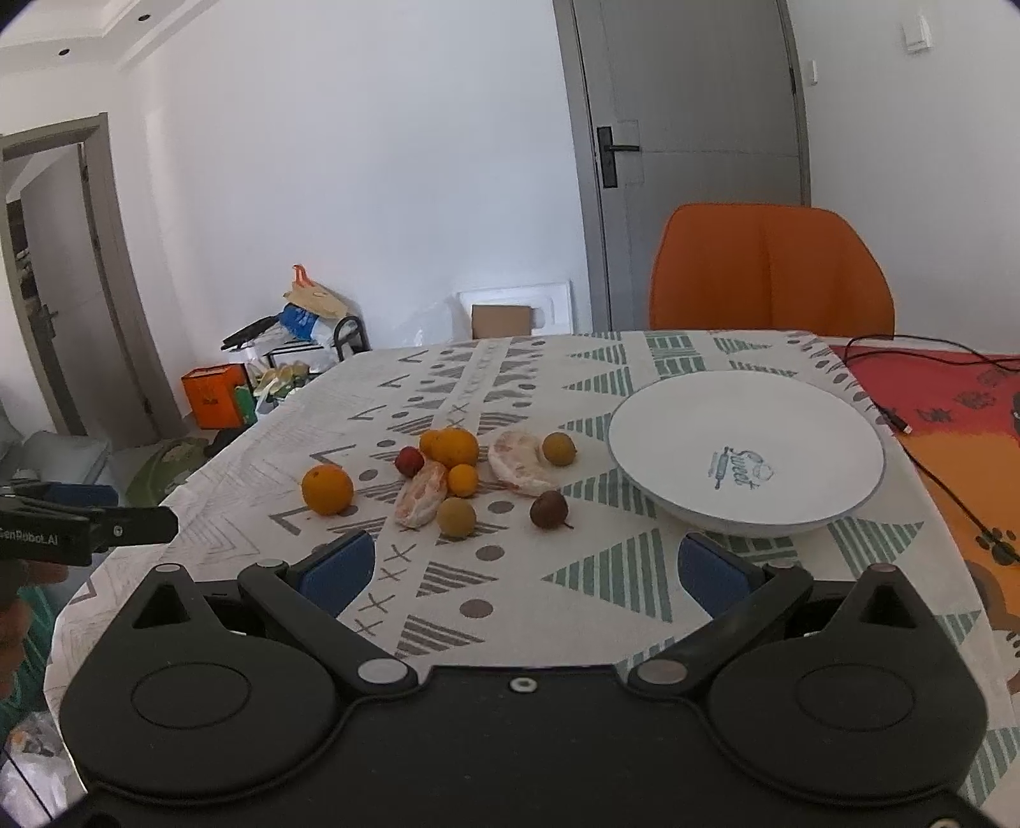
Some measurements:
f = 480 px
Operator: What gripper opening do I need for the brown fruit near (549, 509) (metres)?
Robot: Approximately 0.026 m.
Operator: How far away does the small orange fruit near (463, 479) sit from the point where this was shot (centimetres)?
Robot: The camera is 35.5 cm from the small orange fruit near (463, 479).
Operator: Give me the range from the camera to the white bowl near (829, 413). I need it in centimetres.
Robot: It's about 33.2 cm away.
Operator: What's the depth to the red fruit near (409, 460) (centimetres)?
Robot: It's 38.6 cm away.
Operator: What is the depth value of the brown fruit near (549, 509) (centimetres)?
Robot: That's 31.0 cm.
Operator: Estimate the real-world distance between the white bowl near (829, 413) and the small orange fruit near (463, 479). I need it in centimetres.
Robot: approx 29.9 cm
